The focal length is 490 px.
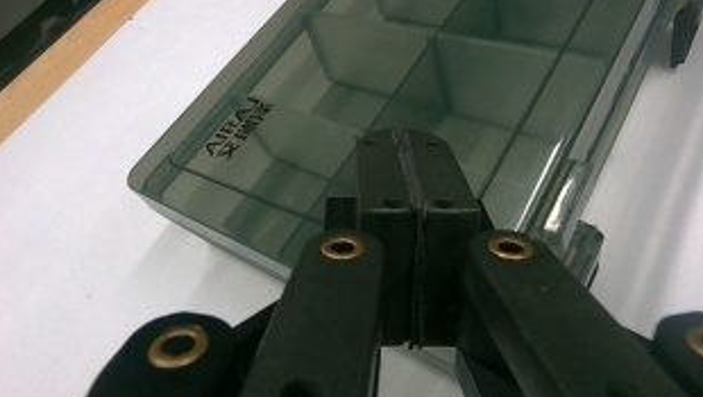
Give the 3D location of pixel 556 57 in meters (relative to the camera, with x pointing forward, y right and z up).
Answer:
(0.152, 0.065, 0.044)

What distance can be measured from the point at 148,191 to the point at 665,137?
0.596 ft

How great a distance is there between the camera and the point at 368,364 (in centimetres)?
5.7

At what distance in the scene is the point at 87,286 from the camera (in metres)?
0.213

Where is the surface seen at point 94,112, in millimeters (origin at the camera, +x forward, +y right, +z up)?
(286, -148, 50)

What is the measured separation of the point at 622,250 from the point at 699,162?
0.044 m

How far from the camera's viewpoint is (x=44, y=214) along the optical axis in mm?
248

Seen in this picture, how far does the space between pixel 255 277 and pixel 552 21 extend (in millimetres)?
156

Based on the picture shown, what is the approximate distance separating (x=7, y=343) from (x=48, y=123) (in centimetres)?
13.9

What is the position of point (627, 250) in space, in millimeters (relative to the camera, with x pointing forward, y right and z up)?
(154, 88, -17)

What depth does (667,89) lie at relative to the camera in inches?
7.15

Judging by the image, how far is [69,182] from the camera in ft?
0.843

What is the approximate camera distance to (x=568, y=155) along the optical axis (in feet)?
0.399

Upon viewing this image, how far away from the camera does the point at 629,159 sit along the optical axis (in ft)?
0.560

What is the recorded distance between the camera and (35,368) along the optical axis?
19.7 centimetres

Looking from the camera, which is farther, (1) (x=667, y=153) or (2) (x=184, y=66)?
(2) (x=184, y=66)

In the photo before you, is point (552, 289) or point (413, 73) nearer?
point (552, 289)

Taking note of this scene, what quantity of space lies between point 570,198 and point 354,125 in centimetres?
11.5

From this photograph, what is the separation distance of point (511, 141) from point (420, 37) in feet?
0.172

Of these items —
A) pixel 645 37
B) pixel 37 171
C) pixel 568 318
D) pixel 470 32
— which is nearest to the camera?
pixel 568 318

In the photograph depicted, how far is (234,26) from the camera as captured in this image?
29.3cm

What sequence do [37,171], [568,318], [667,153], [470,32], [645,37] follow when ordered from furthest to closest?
[37,171] > [470,32] > [667,153] > [645,37] > [568,318]

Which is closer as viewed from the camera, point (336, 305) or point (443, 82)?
point (336, 305)
